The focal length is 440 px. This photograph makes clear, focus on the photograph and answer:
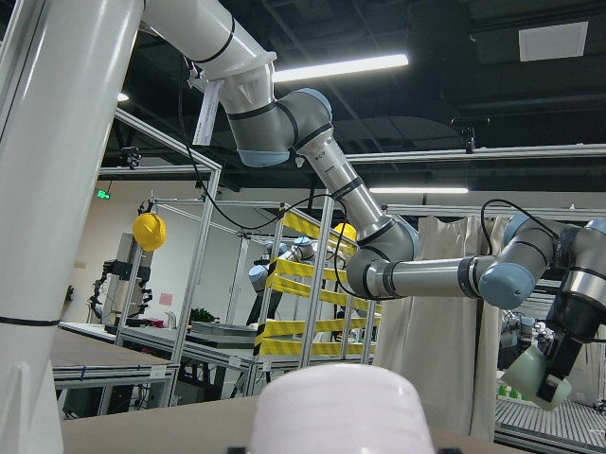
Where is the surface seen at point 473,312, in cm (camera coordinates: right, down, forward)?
(73.0, 37.5, 188.4)

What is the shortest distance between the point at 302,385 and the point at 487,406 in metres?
1.863

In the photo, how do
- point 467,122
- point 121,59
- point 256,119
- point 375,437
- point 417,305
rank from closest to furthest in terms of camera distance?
point 375,437 < point 121,59 < point 256,119 < point 467,122 < point 417,305

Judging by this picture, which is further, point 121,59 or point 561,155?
point 561,155

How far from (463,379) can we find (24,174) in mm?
1762

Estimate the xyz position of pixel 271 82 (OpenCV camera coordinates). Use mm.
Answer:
(-72, -315, 963)

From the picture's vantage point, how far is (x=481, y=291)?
74.2 cm

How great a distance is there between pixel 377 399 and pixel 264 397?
4.0 cm

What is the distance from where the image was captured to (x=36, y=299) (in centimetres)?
56.6

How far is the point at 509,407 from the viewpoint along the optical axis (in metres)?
2.222

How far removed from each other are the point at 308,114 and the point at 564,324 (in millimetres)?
679

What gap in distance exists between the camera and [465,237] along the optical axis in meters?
1.998

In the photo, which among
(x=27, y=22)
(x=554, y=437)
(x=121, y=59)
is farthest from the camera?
(x=554, y=437)

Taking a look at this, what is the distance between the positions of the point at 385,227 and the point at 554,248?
0.365 m

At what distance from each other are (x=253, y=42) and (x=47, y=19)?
41.0 cm

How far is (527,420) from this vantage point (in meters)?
1.944

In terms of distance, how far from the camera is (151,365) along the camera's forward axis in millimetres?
1807

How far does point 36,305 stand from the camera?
1.855 ft

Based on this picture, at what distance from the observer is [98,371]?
62.49 inches

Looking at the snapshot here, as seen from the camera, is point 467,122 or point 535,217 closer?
point 535,217

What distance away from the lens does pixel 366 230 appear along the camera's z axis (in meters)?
1.046

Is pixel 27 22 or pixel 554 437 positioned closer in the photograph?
pixel 27 22

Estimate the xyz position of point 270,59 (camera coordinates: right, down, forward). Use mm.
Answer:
(-73, -358, 941)
